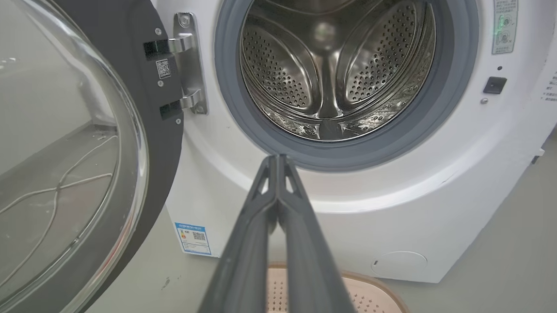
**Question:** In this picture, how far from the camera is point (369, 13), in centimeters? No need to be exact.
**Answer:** Approx. 61 centimeters.

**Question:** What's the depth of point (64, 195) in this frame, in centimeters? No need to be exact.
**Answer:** Approx. 25 centimeters.

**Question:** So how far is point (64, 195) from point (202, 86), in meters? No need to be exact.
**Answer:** Approx. 0.21 meters.

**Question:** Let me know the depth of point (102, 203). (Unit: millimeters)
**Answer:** Approx. 269 millimeters.

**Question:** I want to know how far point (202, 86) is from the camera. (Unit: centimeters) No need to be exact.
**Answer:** Approx. 35 centimeters.

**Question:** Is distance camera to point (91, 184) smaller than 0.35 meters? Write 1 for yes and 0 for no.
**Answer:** 1

